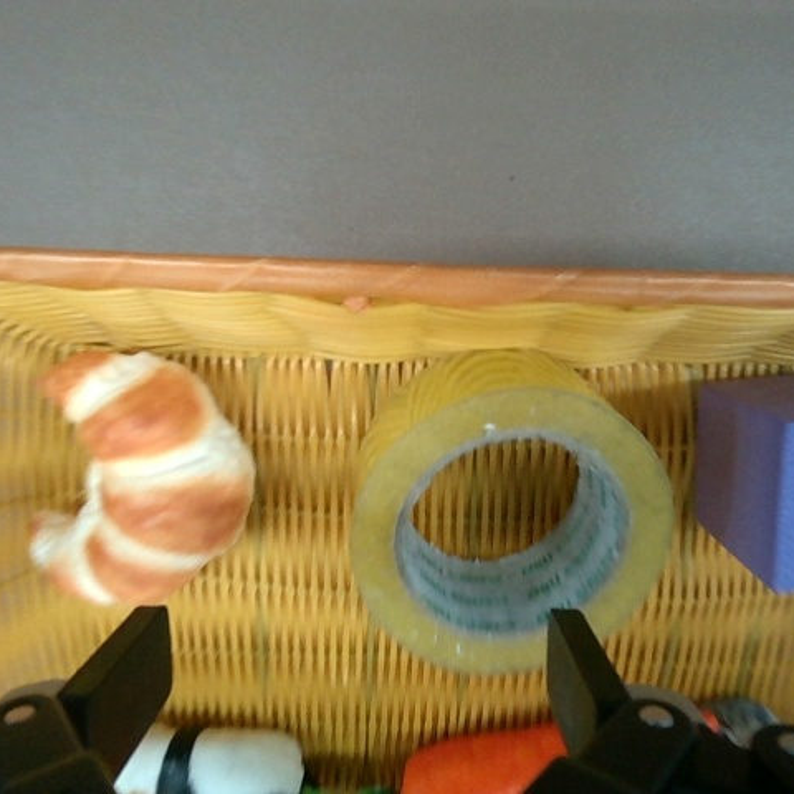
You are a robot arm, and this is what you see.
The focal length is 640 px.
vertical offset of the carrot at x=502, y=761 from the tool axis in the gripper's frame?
Down 0.097 metres
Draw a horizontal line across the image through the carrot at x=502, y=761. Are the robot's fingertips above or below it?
Above
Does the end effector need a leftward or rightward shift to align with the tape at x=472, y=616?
Right
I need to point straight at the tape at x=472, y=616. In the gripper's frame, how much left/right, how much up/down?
Right 0.037 metres, down 0.022 metres
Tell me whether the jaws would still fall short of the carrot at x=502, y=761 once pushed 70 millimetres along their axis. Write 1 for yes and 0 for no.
1
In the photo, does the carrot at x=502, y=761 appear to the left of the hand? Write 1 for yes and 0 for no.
0
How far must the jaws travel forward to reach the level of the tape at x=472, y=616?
0.070 metres
